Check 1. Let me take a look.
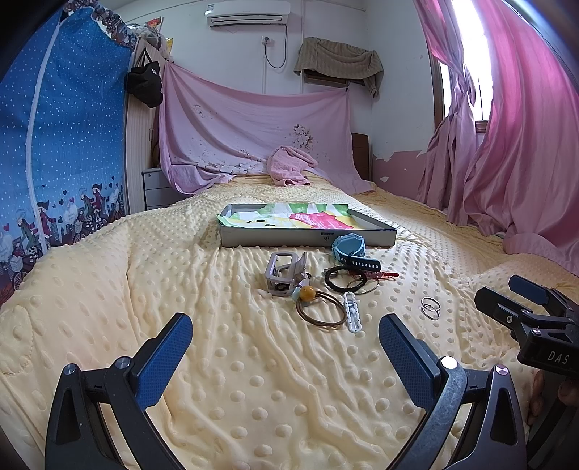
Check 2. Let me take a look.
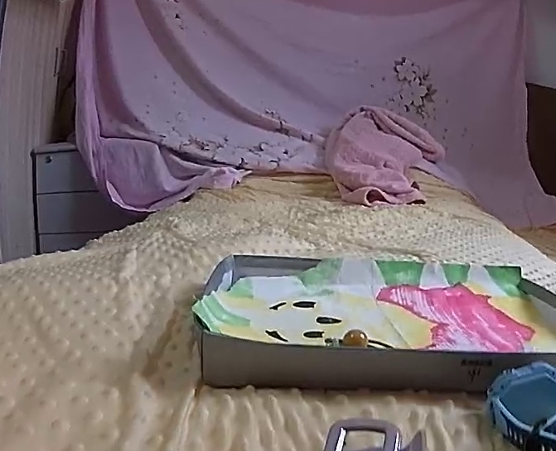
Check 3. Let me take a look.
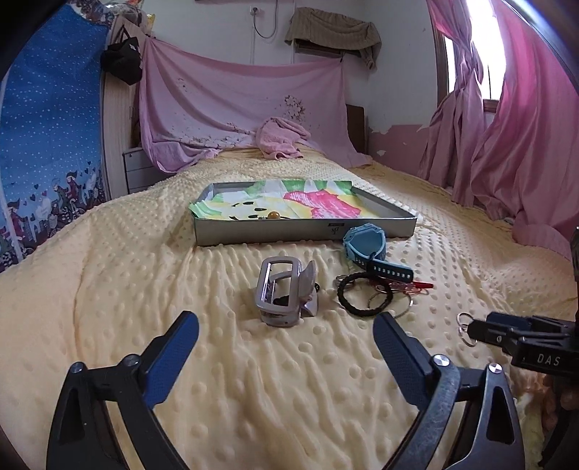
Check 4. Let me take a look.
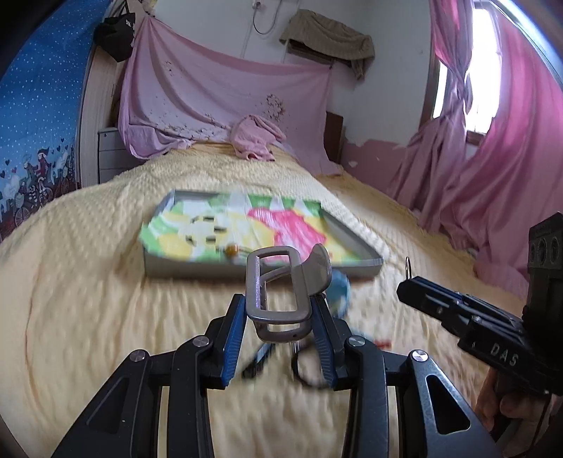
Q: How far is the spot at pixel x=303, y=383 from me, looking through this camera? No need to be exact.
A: roughly 160 mm
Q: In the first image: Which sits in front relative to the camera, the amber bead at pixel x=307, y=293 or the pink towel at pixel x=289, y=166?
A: the amber bead
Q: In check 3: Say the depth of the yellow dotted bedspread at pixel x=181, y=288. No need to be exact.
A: roughly 190 mm
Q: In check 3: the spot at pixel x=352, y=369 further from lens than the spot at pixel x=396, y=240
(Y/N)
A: N
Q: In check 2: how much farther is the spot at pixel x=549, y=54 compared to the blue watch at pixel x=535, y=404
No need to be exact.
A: roughly 1534 mm
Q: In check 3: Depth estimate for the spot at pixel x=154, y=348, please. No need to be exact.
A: roughly 72 mm
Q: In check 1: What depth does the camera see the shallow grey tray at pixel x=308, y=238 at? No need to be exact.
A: roughly 378 mm
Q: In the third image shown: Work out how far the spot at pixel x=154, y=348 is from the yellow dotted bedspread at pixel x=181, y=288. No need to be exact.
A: roughly 126 mm
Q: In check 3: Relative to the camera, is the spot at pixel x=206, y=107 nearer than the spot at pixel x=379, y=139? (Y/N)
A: Y
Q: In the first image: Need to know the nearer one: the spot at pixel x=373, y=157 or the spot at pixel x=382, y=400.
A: the spot at pixel x=382, y=400
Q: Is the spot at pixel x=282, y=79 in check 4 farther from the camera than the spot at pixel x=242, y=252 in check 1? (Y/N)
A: Y
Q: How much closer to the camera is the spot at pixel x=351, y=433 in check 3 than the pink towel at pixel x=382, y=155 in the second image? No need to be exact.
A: 1308 mm
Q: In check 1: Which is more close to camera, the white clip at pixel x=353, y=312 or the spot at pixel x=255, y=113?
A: the white clip at pixel x=353, y=312
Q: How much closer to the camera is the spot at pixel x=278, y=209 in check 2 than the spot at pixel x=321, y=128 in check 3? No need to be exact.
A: 461 mm
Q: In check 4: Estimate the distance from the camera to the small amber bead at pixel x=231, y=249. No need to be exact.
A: roughly 268 mm
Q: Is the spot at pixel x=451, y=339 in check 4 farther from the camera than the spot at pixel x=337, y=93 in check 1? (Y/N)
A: N
